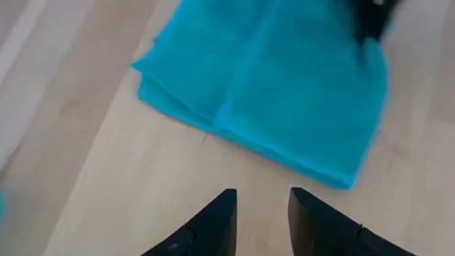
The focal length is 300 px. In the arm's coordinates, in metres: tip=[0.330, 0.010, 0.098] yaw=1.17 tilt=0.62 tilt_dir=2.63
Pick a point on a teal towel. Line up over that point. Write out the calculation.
Teal towel: pixel (259, 72)
Where the gripper would land: (240, 217)
Gap right in the image ≈ 0.016 m
Gap up in the image ≈ 0.111 m
Image right, in the arm's axes = (cos(yaw), sin(yaw)) = (cos(1.17), sin(1.17)) = (0.390, 0.921)
Image up, in the arm's axes = (-sin(yaw), cos(yaw)) = (-0.921, 0.390)
Move = gap right × image right + gap up × image up = 0.016 × (0.390, 0.921) + 0.111 × (-0.921, 0.390) = (-0.096, 0.058) m
Goal = tip + move = (0.330, 0.010) + (-0.096, 0.058) = (0.234, 0.068) m
Length of the move = √((-0.096)² + 0.058²) = 0.112 m
Lined up before the move (within 0.02 m)? 0.112 ≥ 0.02, so no
